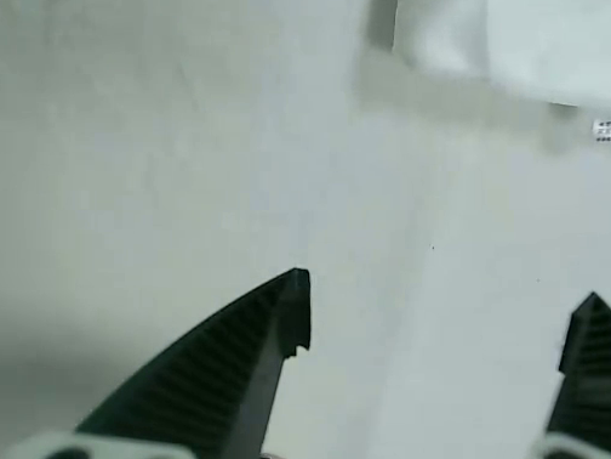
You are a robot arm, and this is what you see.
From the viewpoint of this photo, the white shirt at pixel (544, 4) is 21.1 centimetres away.
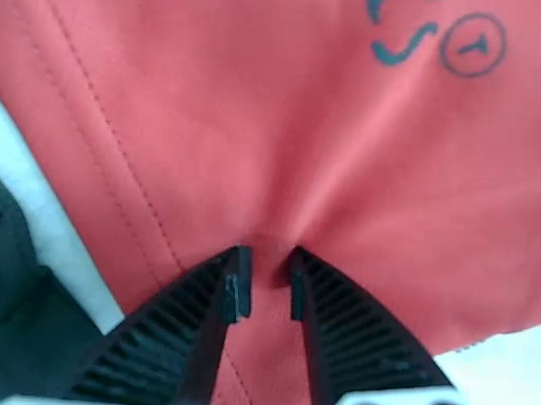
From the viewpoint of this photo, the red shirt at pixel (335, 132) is 10.2 centimetres away.
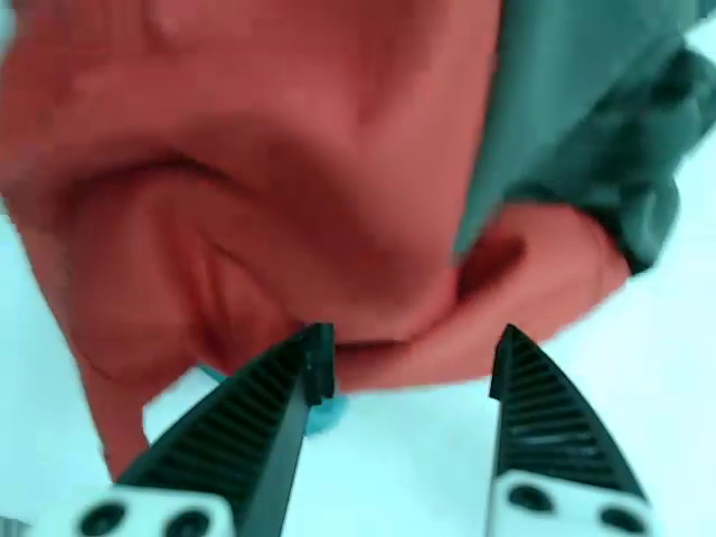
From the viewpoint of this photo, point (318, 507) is 26.1 centimetres away.
